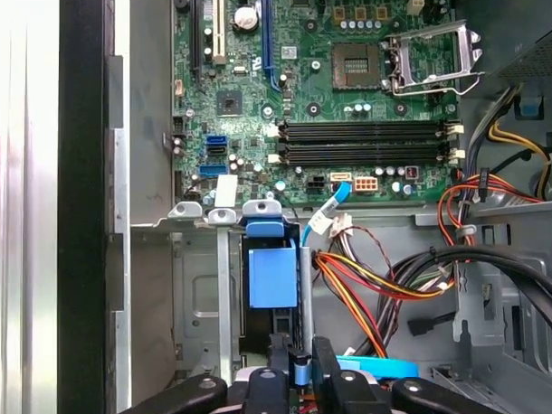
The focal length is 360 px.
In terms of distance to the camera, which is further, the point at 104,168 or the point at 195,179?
the point at 195,179

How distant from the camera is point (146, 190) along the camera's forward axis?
25.1 centimetres

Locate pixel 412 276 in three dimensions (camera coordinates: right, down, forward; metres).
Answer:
(0.103, 0.052, 0.268)

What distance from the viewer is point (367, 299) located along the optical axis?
0.312 m

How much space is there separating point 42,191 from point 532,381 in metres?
0.415

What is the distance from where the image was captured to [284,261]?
6.33 inches

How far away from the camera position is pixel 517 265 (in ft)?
0.722

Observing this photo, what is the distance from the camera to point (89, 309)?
142mm

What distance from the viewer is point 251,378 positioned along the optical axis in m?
0.112

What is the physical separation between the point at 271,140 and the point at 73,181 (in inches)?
7.40

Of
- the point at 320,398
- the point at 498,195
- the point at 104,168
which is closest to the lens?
the point at 320,398

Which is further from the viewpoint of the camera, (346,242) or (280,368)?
(346,242)

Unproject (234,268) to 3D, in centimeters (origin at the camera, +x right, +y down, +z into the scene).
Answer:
(-1.9, 2.9, 16.5)

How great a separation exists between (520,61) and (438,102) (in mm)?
67

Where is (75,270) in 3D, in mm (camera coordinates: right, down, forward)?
(-81, 26, 143)

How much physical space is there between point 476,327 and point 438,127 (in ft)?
0.538

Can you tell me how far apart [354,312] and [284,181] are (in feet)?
0.409

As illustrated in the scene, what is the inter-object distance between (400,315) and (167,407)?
0.268 meters

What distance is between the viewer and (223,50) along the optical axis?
30.4cm

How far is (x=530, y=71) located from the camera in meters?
0.277

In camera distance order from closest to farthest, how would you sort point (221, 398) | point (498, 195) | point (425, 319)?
point (221, 398) → point (498, 195) → point (425, 319)

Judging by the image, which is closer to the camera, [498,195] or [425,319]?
[498,195]

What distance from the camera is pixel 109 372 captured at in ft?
0.467
